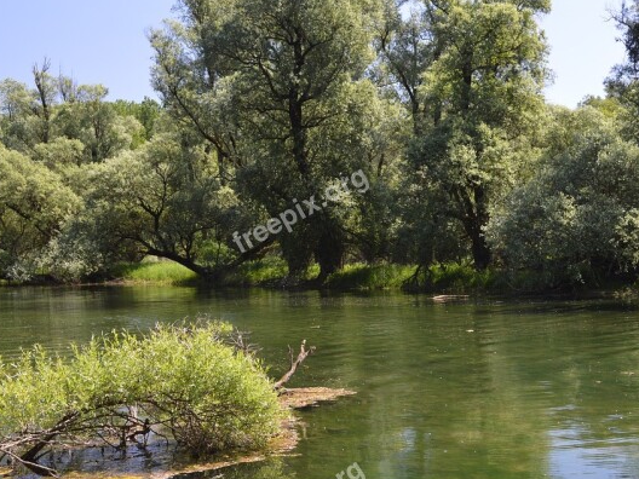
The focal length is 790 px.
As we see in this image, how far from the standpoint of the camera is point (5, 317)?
3571cm

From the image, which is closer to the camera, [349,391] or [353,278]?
[349,391]

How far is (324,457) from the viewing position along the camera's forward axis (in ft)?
40.2

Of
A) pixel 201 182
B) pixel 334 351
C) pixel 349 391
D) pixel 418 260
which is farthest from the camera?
pixel 201 182

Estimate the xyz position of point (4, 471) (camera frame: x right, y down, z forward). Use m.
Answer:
(-4.80, 3.53, 11.98)

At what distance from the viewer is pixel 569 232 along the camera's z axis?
3450cm

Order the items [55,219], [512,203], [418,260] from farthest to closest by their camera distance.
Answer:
1. [55,219]
2. [418,260]
3. [512,203]

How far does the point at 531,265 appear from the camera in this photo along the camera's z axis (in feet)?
121

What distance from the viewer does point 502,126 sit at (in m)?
43.5

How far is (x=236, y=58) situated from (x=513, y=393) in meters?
35.4

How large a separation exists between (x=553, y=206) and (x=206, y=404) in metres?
26.2

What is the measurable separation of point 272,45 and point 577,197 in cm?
2184

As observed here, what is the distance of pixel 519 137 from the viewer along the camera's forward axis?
146ft

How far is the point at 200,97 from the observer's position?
172 feet

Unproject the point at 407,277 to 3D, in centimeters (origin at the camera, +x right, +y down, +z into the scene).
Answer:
(518, 225, 4624)

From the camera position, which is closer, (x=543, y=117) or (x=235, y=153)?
(x=543, y=117)

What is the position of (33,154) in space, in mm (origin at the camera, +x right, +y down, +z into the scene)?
(-27461, -8182, 75945)

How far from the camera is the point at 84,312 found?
123 feet

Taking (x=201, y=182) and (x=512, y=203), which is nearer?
(x=512, y=203)

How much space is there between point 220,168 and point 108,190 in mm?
8270

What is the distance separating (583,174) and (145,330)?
69.4ft

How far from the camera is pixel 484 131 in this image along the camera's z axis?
4137 centimetres

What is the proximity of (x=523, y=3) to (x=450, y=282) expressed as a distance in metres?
17.3
